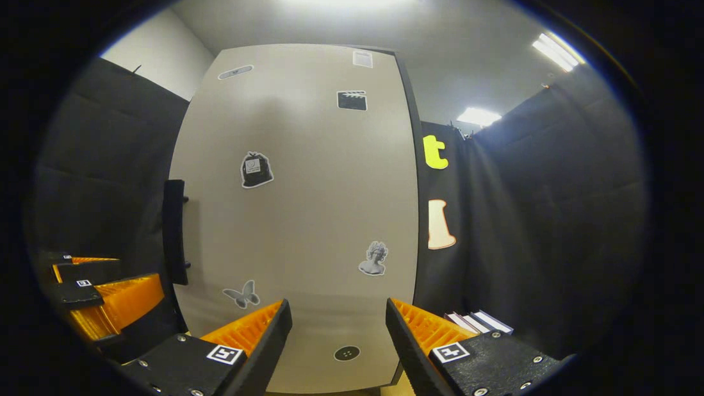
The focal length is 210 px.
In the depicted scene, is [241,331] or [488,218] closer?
[241,331]

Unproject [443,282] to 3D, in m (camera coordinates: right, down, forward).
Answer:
(0.362, 0.359, 0.675)

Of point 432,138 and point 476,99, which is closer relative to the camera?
point 432,138

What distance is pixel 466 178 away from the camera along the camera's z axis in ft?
2.672

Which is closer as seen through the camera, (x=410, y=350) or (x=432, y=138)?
(x=410, y=350)

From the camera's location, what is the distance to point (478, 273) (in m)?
0.618

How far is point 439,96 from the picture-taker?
4.244ft

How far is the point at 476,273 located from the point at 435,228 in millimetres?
268

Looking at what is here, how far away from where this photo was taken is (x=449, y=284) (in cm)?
66.7

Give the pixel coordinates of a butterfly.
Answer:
(241, 294)

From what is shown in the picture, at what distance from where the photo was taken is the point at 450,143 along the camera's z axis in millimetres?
908

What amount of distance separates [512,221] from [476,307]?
0.383 meters

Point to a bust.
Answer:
(375, 259)

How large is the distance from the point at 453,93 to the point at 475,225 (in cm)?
124.4

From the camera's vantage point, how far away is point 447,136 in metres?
0.928

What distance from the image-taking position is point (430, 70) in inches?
52.48

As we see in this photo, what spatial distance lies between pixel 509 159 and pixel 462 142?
308 mm

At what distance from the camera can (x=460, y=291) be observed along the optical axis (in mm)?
649

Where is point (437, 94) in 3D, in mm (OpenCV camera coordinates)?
(669, -915, 1302)
